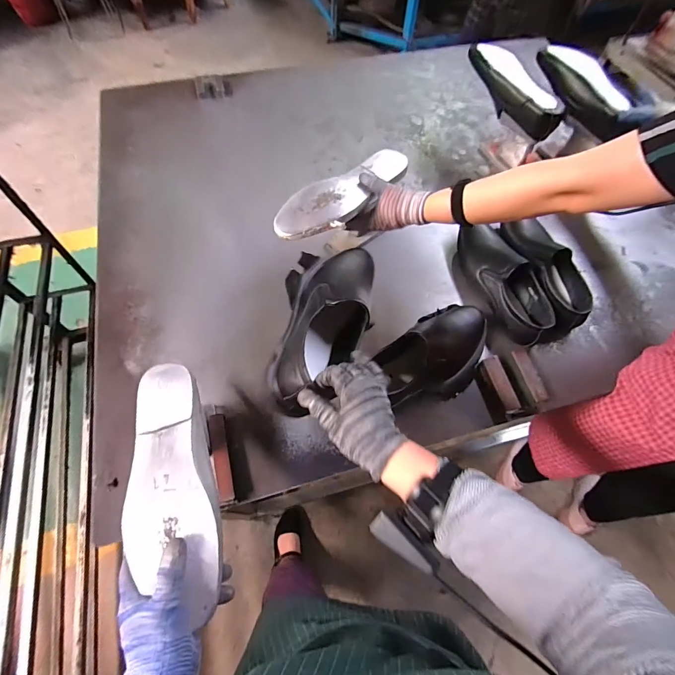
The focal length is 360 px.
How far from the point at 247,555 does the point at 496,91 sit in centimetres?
145.7

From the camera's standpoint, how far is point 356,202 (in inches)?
24.60

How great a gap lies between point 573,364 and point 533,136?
515 millimetres

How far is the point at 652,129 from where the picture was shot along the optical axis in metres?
0.415

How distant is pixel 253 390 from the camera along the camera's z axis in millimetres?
636

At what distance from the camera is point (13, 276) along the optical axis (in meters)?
1.000

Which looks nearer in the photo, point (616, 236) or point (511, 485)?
point (616, 236)

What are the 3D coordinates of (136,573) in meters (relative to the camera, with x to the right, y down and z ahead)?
(-0.206, 0.241, 0.371)

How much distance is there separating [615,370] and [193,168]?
105.1 centimetres

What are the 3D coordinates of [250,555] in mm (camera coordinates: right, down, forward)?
(-278, 699, 1162)

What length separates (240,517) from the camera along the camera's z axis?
3.887 feet

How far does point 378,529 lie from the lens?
1.202 feet

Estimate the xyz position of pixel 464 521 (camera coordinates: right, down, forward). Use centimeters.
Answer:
(11.4, 16.5, 32.5)

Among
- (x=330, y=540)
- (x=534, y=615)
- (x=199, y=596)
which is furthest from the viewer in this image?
(x=330, y=540)

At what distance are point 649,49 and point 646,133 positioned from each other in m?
1.043

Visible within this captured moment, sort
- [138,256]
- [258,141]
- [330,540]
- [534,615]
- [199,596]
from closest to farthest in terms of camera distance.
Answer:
1. [534,615]
2. [199,596]
3. [138,256]
4. [258,141]
5. [330,540]

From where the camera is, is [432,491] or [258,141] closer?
[432,491]

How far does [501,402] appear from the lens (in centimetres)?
64.9

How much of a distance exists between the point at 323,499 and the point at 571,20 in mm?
2240

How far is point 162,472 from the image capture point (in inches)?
16.35

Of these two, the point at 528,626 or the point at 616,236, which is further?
the point at 616,236

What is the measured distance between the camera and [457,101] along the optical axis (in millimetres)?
1076

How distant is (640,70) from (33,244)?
172.9 centimetres
